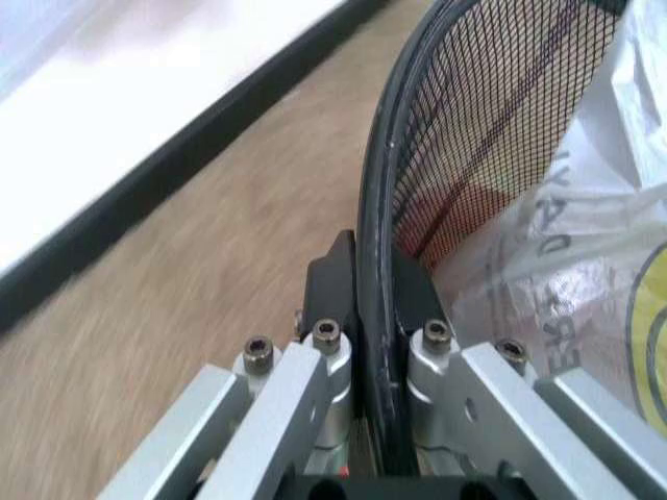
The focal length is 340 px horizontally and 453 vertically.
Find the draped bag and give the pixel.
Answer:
(563, 261)

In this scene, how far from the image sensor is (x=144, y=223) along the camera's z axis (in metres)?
0.35

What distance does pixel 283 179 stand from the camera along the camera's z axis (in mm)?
393

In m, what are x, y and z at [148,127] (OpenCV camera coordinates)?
(-0.168, -0.087, 0.309)

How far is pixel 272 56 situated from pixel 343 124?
10.8 centimetres

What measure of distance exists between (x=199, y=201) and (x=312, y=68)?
0.613 feet

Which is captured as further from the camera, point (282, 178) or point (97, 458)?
point (282, 178)

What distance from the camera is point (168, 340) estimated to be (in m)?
0.32

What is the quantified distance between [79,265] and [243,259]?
0.502ft

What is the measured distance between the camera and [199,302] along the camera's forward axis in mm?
336

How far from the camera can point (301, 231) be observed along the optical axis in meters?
0.38

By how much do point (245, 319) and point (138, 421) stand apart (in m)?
0.11

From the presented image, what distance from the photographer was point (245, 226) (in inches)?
14.45

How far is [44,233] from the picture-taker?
29.4cm

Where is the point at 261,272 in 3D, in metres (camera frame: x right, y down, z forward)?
(-0.073, 0.015, 0.354)

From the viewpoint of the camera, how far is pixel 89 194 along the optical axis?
303mm

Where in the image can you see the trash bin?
[490, 115]
